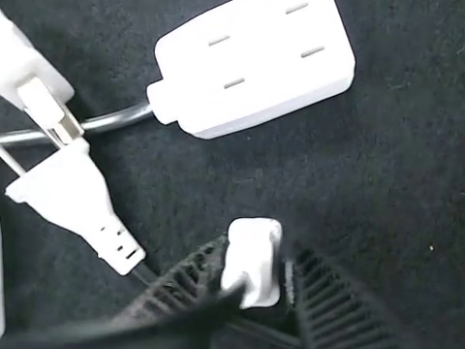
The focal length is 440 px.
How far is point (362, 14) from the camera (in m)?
0.14
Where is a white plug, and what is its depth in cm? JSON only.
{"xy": [254, 258], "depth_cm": 12.3}
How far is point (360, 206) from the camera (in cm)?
13.9
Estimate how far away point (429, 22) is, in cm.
13.8
